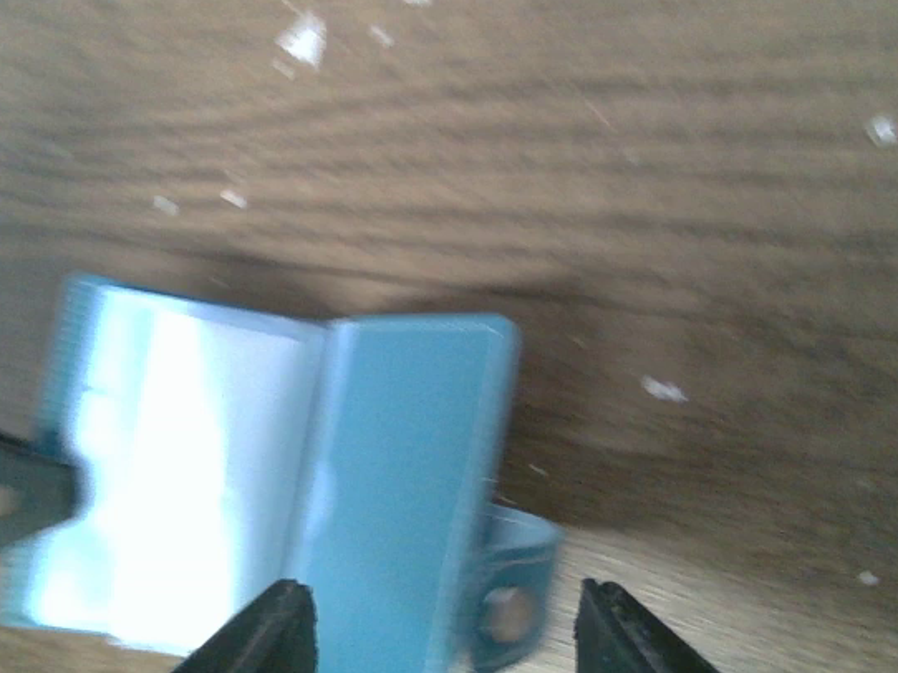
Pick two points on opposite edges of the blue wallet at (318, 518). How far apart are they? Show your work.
Real span ≈ 13.4 cm
Opposite edges: (77, 462), (551, 574)
Span in the image = √((551 − 77)² + (574 − 462)²) = 487 px
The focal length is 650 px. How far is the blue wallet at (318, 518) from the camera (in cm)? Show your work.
Distance from the camera = focal length × real span ÷ span in the image = 650 × 13.4 ÷ 487 = 17.9 cm
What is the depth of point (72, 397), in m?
0.183
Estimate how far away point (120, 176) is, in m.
0.254
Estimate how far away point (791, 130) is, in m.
0.159
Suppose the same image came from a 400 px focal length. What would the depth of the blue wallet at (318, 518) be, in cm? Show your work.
Distance from the camera = focal length × real span ÷ span in the image = 400 × 13.4 ÷ 487 = 11.0 cm
